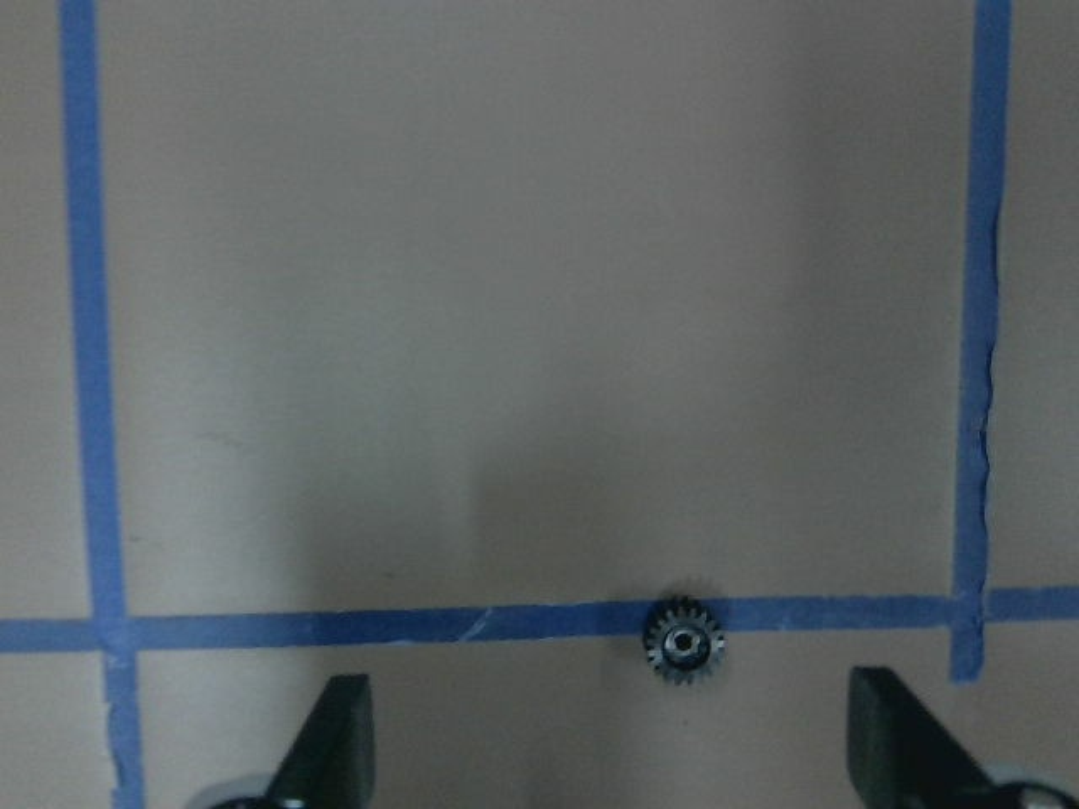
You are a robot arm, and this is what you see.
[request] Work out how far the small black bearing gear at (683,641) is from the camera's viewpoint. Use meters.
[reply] 0.220
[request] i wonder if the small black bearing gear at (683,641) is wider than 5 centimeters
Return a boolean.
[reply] false
